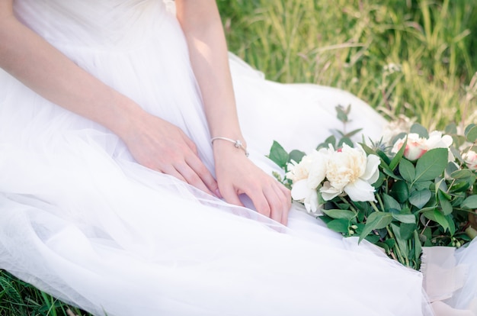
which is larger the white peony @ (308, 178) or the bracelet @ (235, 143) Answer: The white peony
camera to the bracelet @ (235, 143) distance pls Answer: 135 cm
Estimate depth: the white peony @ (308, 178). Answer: 126 cm
